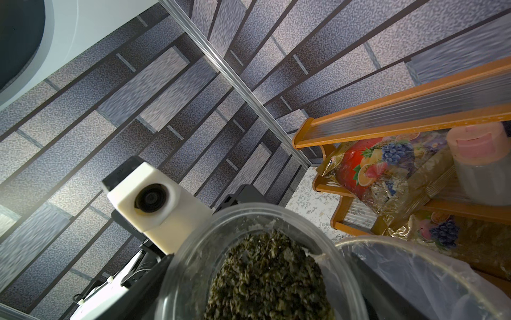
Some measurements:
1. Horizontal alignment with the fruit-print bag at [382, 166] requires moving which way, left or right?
Right
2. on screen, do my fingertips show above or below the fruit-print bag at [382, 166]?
Below
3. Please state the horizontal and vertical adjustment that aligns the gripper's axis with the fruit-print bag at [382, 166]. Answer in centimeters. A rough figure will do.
25 centimeters right, 8 centimeters down
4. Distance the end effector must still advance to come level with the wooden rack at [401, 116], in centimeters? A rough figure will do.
25 centimeters
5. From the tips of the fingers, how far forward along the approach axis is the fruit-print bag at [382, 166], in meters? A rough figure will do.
0.26 meters
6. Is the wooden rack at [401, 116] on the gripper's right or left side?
Right
